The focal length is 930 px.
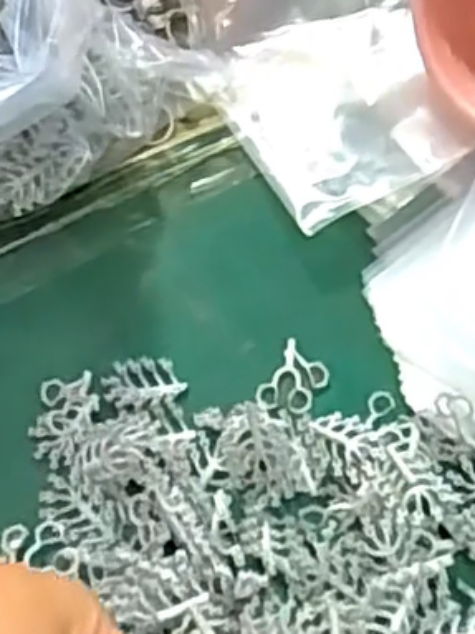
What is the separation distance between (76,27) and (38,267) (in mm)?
130

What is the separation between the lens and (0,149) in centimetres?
43.6

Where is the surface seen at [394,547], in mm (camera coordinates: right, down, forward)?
(62, 90, 396)

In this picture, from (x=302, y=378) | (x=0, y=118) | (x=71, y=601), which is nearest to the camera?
(x=71, y=601)

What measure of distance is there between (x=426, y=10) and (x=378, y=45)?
3.2 centimetres

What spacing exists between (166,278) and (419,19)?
0.642ft

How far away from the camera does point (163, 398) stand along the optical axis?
0.433 meters

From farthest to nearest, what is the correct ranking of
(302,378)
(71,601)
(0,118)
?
(302,378) → (0,118) → (71,601)

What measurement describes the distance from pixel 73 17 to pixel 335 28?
0.184 metres

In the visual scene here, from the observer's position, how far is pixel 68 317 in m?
0.450

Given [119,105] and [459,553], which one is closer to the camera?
[459,553]

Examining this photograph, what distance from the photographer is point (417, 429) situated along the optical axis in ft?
1.410

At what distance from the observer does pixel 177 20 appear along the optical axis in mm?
538

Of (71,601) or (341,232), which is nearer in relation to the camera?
(71,601)

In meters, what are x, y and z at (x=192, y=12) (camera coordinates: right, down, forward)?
(-0.026, -0.179, 0.531)

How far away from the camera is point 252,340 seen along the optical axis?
0.448 meters

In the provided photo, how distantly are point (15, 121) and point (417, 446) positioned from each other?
225 mm

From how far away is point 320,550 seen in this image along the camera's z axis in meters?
0.404

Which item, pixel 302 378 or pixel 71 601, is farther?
pixel 302 378

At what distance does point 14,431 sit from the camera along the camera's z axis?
1.392 feet

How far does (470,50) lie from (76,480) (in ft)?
1.040

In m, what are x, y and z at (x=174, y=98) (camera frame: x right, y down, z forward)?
(-0.035, -0.121, 0.504)

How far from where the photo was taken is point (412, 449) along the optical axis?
1.398 ft
